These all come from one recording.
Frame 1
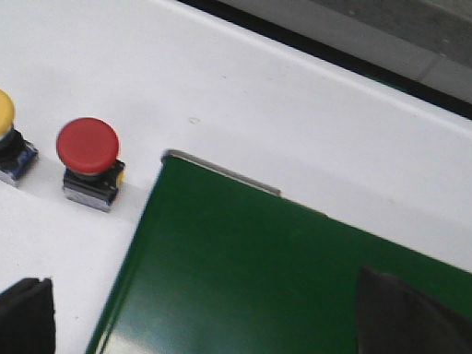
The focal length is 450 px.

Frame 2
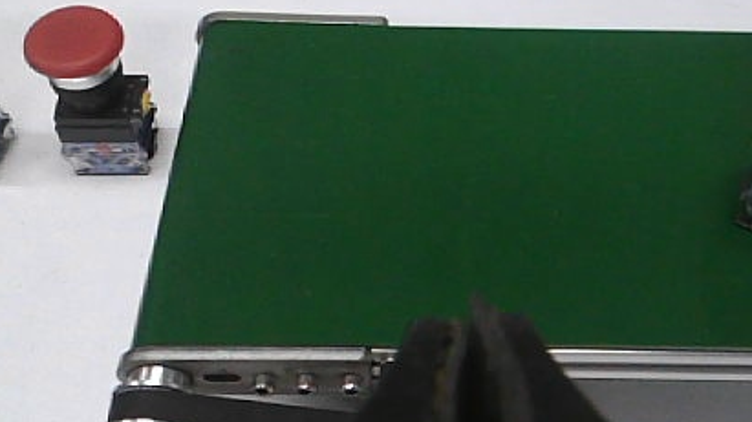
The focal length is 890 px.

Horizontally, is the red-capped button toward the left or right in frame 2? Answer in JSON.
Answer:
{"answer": "left"}
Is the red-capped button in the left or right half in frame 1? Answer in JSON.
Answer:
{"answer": "left"}
